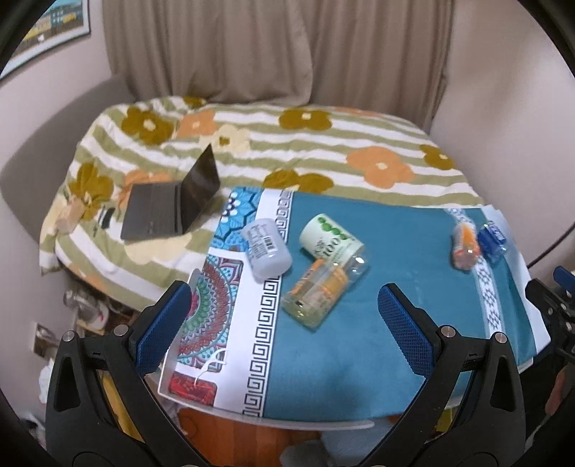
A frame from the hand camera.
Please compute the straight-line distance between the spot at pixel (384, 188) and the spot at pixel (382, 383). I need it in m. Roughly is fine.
Approx. 0.67 metres.
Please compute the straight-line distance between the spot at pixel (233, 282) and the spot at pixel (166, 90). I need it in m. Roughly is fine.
Approx. 1.44 metres.
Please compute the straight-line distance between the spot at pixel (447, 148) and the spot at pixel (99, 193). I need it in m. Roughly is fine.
Approx. 1.86 metres.
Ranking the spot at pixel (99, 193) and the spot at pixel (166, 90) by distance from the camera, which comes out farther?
The spot at pixel (166, 90).
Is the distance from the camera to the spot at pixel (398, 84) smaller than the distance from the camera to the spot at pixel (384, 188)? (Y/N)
N.
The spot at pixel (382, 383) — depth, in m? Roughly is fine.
Approx. 0.22 metres.
